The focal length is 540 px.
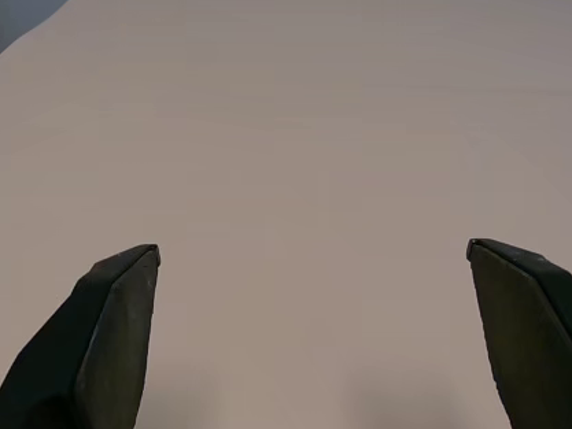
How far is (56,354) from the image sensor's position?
7.9 centimetres

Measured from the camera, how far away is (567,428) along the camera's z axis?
0.081 m

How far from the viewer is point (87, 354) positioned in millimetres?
80

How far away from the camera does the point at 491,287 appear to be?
11.2 centimetres

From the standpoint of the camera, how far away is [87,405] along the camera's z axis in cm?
7.7

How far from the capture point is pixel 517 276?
10.0 centimetres

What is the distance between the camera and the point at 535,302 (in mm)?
93

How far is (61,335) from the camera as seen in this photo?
0.082m
